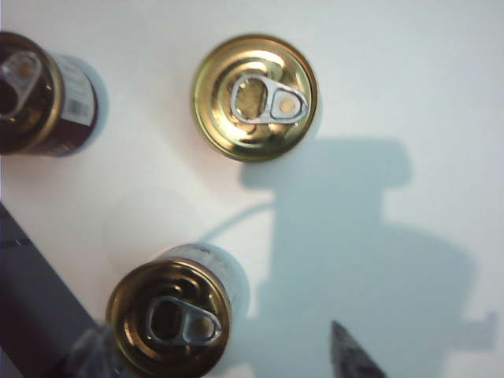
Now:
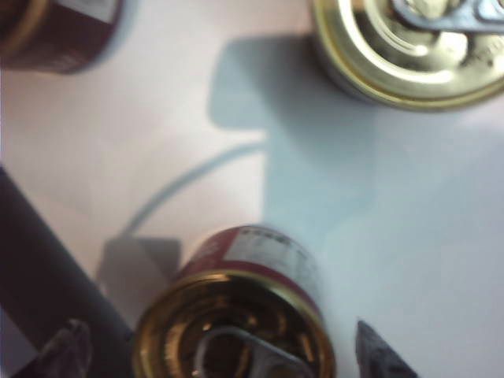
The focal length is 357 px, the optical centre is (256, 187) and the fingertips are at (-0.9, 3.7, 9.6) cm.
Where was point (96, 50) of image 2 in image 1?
[81, 142]
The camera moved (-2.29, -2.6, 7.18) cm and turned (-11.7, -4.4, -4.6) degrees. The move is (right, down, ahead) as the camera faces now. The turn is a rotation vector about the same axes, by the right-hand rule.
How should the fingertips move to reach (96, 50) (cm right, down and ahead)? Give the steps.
In image 1: (81, 142)
Lens distortion: small, but there's too little parallax to triangulate reliably
Estimated depth ≈ 11.4 cm
Right of the camera = (x - centre x) × depth / focal length = (96 - 256) × 11.4 / 357 = -5.1 cm
Down from the camera = (y - centre y) × depth / focal length = (50 - 187) × 11.4 / 357 = -4.4 cm
From the fingertips = (right, down, depth) - fingertips = (-5.1, -4.4, 11.4) - (-0.9, 3.7, 9.6) = (-4.2, -8.1, 1.8) cm
Between the fingers? no
